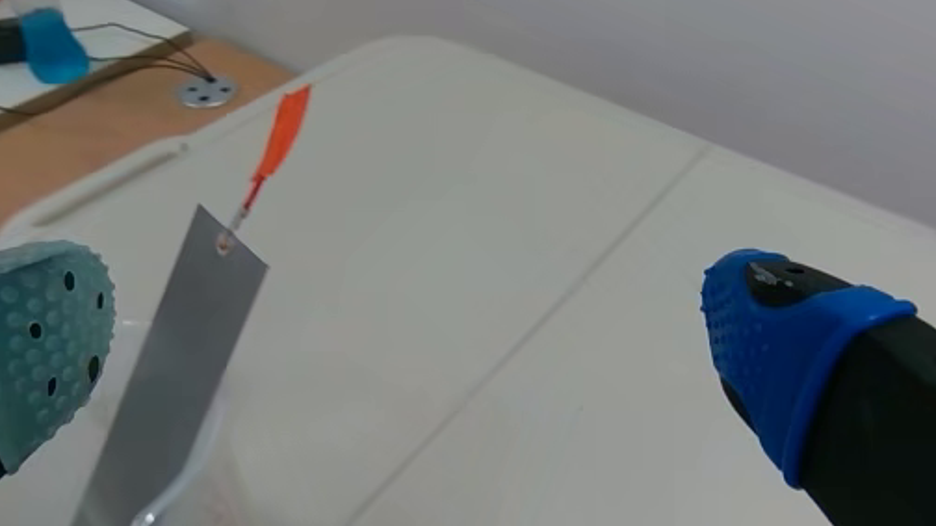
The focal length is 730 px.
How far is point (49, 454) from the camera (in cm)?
31.3
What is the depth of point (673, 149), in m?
0.481
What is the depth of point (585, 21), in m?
0.657
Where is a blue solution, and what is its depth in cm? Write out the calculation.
Location: (58, 58)
Endpoints: (34, 12), (68, 80)
Span in pixels = √((68 − 34)² + (80 − 12)²) = 76 px
True span ≈ 8.7 cm
Distance = focal length × true span ÷ span in pixels = 730 × 8.7 ÷ 76 = 83.6 cm
